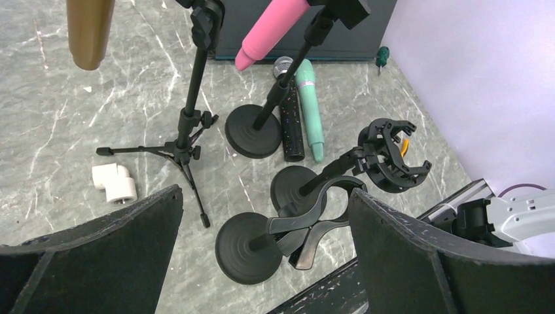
[request] Say whether the arm needs to shift left or right to align with the black microphone at 290,114.
[reply] right
[request] Tell me the sideways distance I'd have to cover to line up with the gold microphone at 84,29. (in cm) A rough figure will do. Say it as you would aloud.
[reply] left by sixteen centimetres
[request] Still short of the black microphone at 290,114 after the jaws advance 20 centimetres straight ahead? Answer yes or no.
[reply] yes
[request] Would moving the gripper 30 centimetres in its pointing direction leave it still before the gold microphone at 84,29? Answer yes or no.
[reply] no
